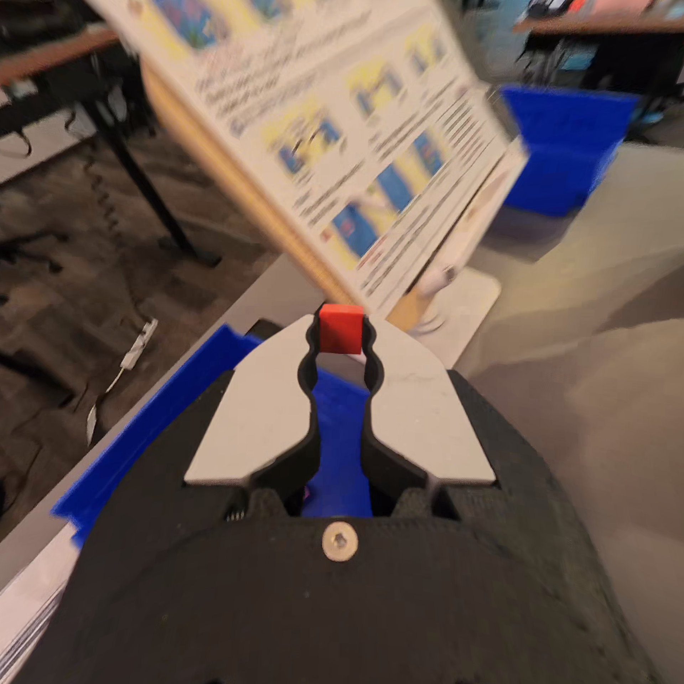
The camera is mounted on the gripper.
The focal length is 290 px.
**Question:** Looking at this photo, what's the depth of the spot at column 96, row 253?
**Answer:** 2.058 metres

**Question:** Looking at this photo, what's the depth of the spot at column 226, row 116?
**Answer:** 0.160 metres

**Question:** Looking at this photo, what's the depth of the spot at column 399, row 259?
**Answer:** 0.220 metres

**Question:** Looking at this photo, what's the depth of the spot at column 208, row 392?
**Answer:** 0.084 metres

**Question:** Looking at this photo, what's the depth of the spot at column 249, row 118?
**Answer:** 0.167 metres

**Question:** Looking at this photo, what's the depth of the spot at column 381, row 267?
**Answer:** 0.210 metres

